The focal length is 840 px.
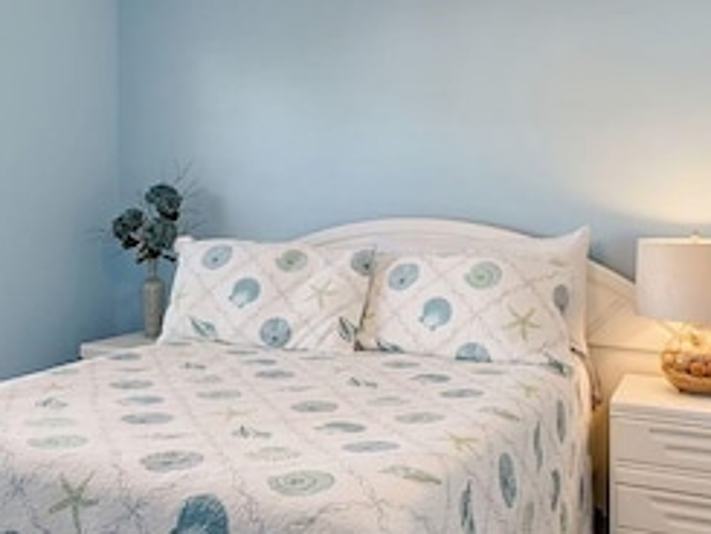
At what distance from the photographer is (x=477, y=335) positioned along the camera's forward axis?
9.40 ft

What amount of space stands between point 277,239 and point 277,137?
1.56 ft

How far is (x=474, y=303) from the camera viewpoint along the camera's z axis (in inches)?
115

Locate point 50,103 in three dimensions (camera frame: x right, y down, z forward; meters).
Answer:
(-1.43, -0.77, 3.77)

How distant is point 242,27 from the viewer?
153 inches

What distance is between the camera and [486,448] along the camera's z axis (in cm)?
203

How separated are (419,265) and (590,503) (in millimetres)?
1003

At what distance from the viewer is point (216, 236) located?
13.2 ft

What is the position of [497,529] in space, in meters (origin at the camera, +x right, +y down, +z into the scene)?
(0.32, 0.60, 2.02)

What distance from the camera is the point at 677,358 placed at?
115 inches

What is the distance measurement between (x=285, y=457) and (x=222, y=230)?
2.32 m

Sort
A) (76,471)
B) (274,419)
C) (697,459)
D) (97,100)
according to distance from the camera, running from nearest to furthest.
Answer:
(76,471), (274,419), (697,459), (97,100)

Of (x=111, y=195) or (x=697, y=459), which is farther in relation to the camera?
(x=111, y=195)

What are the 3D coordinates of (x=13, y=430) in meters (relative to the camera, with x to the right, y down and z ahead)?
(-0.80, 0.38, 1.95)

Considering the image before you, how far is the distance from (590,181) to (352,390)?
143cm

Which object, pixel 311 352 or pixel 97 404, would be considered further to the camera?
pixel 311 352

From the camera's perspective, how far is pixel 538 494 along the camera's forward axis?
2342 millimetres

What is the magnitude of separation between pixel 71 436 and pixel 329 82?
2.25 m

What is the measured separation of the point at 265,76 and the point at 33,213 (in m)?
1.24

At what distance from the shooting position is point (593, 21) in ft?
10.7

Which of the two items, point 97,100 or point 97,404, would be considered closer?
point 97,404

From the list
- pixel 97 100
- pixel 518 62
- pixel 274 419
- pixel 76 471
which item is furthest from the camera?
pixel 97 100

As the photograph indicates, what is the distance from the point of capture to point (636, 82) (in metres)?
3.21
